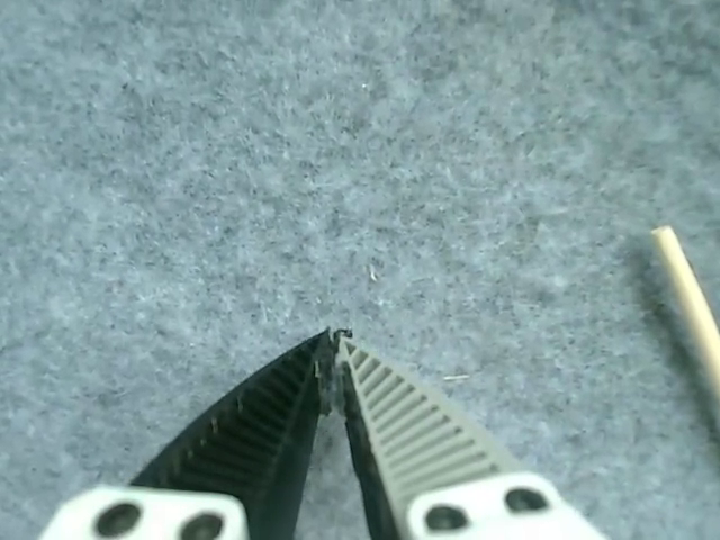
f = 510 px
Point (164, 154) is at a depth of thirteen centimetres.
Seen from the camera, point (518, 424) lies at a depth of thirteen centimetres.
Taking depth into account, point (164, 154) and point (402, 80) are six centimetres apart.
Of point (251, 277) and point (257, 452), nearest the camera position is point (257, 452).
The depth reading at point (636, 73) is twelve centimetres.
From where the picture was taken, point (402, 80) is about twelve centimetres away.
